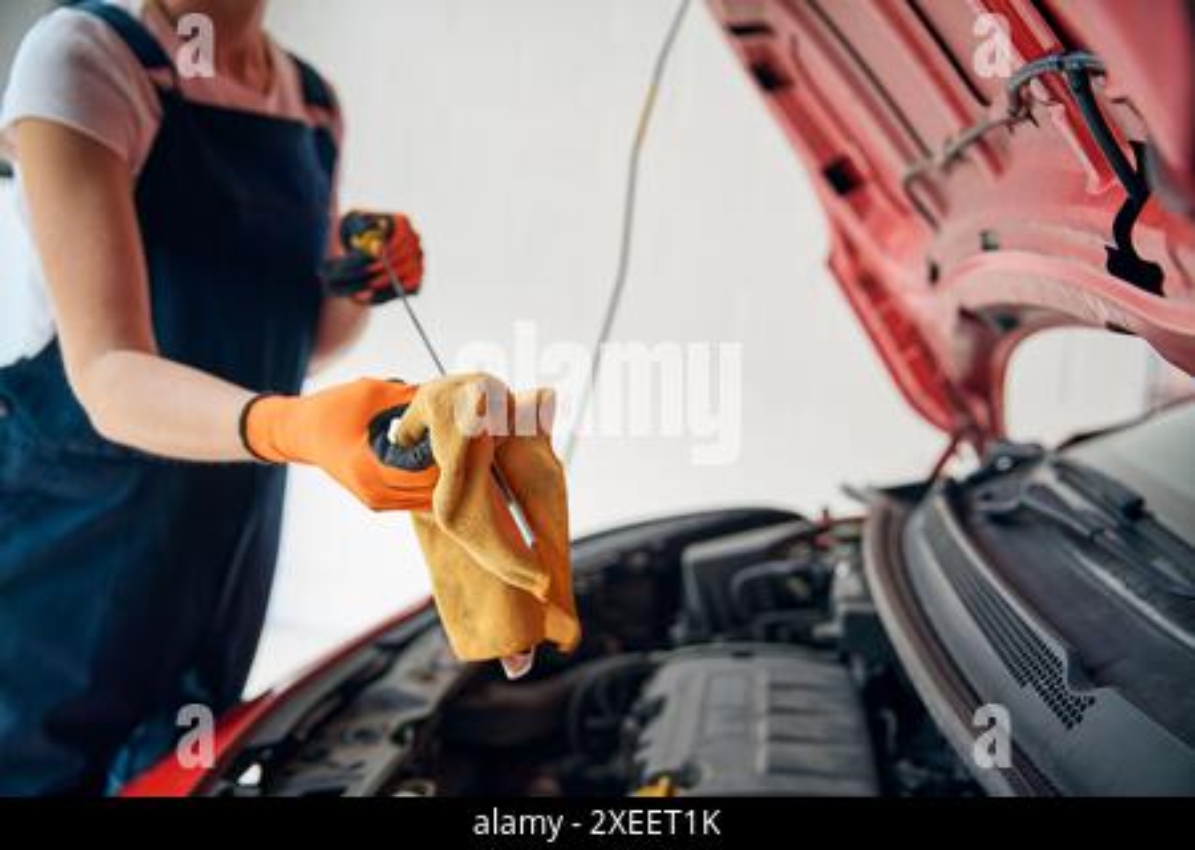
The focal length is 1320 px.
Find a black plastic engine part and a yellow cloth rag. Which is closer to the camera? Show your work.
Black plastic engine part: pixel (755, 726), depth ≈ 136.4 cm
Yellow cloth rag: pixel (484, 527), depth ≈ 91.6 cm
Compare the depths: 91.6 < 136.4
Closer to the camera: yellow cloth rag
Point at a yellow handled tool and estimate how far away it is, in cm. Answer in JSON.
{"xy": [375, 248], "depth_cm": 129.1}
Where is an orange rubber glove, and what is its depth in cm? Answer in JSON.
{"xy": [341, 439], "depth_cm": 95.0}
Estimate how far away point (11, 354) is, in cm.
131.2
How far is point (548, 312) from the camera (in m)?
1.594
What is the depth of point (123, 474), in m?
1.371
